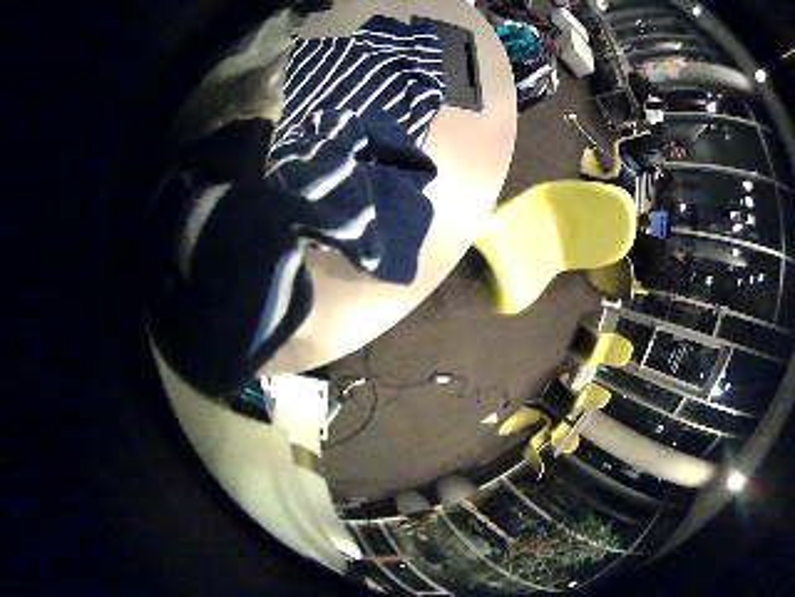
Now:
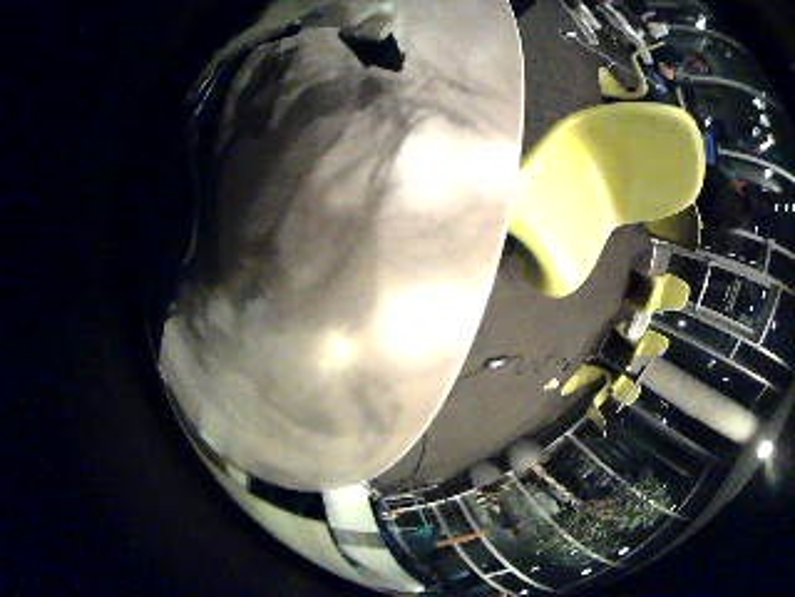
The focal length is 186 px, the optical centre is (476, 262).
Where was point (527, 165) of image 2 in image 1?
[499, 211]
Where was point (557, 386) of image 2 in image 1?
[496, 422]
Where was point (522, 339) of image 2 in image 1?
[470, 362]
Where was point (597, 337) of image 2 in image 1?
[540, 381]
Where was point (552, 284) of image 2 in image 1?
[504, 302]
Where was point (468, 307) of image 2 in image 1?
[473, 231]
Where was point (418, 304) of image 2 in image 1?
[461, 222]
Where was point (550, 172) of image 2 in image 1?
[516, 219]
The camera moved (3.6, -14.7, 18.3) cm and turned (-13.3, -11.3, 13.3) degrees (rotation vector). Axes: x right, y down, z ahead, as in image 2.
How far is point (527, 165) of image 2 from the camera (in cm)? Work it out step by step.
Same point in image 1: (499, 211)
Lens distortion: too large to triangulate
Depth ≈ 42.9 cm
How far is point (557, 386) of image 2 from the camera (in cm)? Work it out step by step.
Same point in image 1: (496, 422)
Lens distortion: too large to triangulate
Depth ≈ 183.8 cm
